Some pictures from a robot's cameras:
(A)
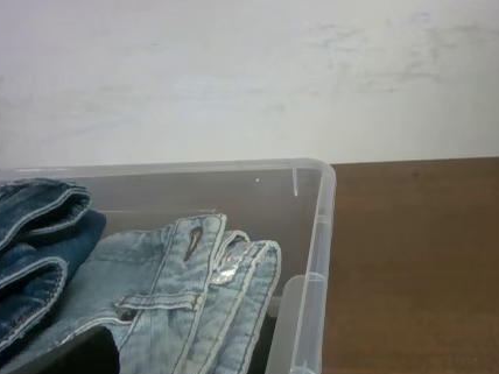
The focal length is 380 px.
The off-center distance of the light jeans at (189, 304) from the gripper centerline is 0.062 meters to the left.
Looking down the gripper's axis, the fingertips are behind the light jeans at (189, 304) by 0.103 meters.
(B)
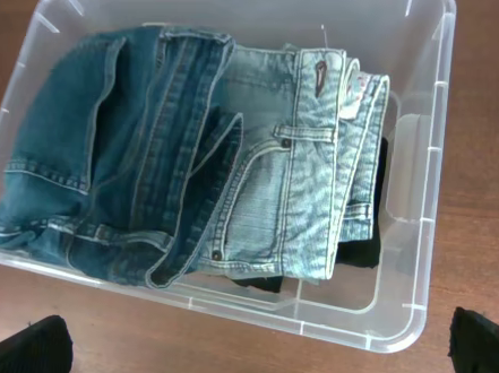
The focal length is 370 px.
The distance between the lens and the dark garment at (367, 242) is 0.304 meters.
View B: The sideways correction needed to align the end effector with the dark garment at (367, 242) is 0.100 meters to the right.
